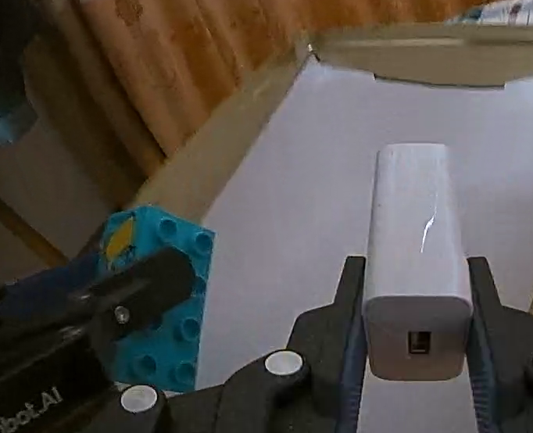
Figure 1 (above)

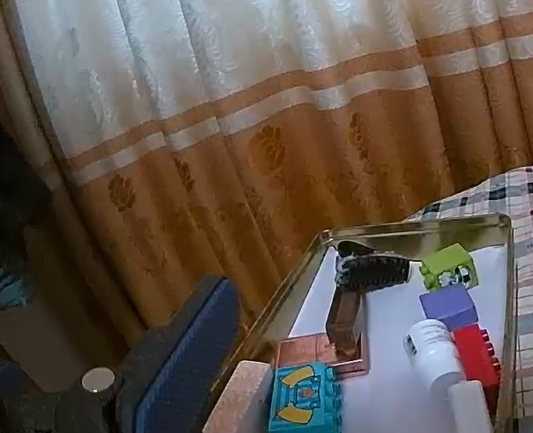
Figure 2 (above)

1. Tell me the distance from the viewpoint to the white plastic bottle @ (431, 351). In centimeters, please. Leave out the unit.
30.2
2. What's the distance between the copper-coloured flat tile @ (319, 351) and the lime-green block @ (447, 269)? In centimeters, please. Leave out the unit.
12.8
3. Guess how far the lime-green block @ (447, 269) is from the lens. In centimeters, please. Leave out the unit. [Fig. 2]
38.4
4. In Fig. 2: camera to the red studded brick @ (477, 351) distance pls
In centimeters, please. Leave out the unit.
28.7
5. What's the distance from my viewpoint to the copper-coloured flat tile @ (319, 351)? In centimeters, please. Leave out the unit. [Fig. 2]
37.3
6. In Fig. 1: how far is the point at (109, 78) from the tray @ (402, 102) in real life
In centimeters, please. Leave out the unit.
93.5
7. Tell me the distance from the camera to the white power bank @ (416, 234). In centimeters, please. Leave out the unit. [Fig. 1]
10.0
